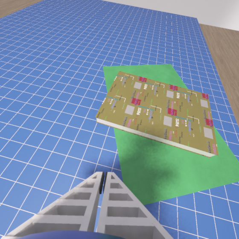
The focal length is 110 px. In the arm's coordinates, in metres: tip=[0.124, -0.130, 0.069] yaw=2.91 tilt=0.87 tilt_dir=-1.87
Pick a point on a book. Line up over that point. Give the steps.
Book: at (160, 113)
Where the gripper would land if lowered straight down: (107, 183)
Gap right in the image: about 0.106 m
Gap up in the image: about 0.136 m
Image right, in the arm's axes = (cos(yaw), sin(yaw)) = (cos(2.91), sin(2.91)) = (-0.973, 0.230)
Image up, in the arm's axes = (-sin(yaw), cos(yaw)) = (-0.230, -0.973)
Move = gap right * image right + gap up * image up = 0.106 * (-0.973, 0.230) + 0.136 * (-0.230, -0.973) = (-0.134, -0.108) m
Target = tip + move = (0.124, -0.130) + (-0.134, -0.108) = (-0.010, -0.238) m
Distance to move = sqrt((-0.134)^2 + (-0.108)^2) = 0.172 m
Already lined up (within 0.02 m)? 0.172 >= 0.02, so no
